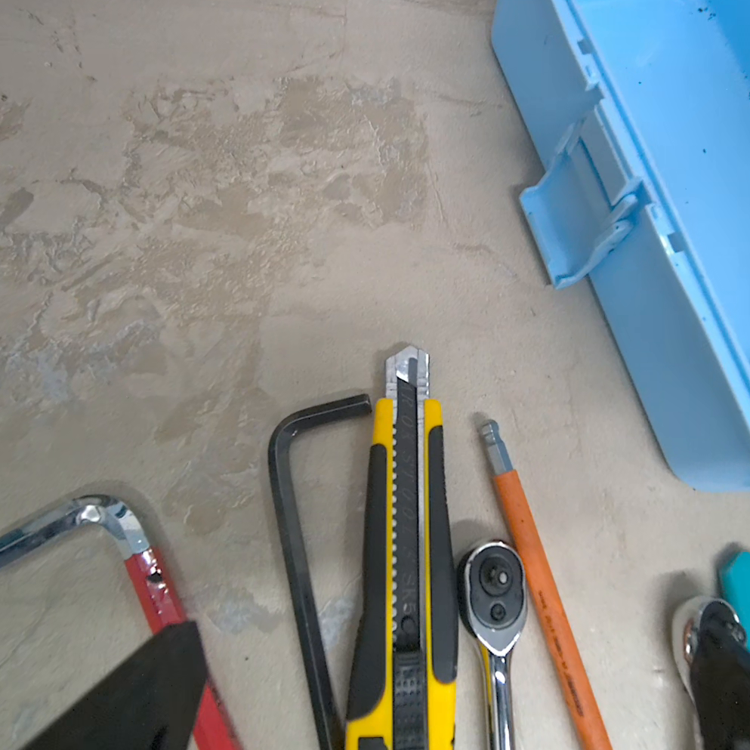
the red hex key at 150,591 approach depth from the gripper tips: 0.069 m
the red hex key at 150,591 lateral side relative to the gripper: left
the black hex key at 294,557 depth (from camera): 0.193 m
